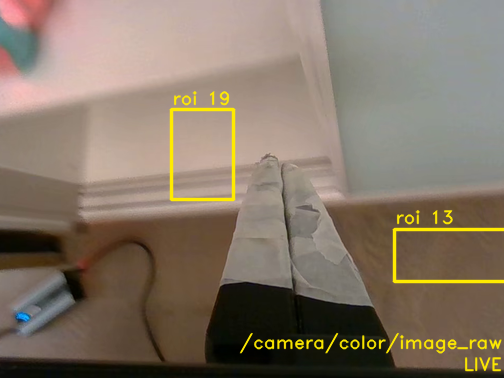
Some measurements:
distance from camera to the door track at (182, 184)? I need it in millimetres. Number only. 916
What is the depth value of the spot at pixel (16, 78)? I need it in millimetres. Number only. 463
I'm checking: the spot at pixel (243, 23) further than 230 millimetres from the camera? yes
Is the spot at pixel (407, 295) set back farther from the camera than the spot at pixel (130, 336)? no
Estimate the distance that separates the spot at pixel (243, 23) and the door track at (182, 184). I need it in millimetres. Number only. 591
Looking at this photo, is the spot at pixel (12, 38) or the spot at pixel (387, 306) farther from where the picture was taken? spot at pixel (387, 306)
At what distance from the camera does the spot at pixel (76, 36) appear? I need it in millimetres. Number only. 447
